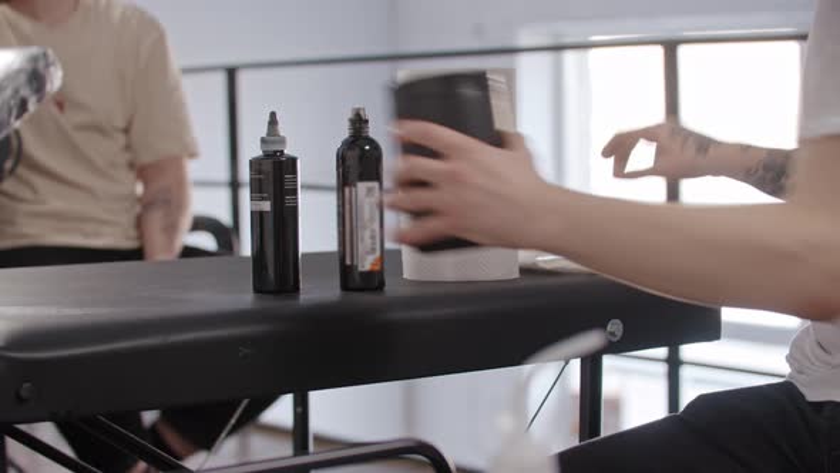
Prompt: Looking at this picture, how long is the black squeeze bottle near (360, 208) (feet)? Digits only.
Response: 0.6

Prompt: Along the viewing direction, how far away is the black squeeze bottle near (360, 208) (feet)? Digits only.
Response: 6.1

Prompt: The black squeeze bottle near (360, 208) less wide than 0.1 feet?
Response: No

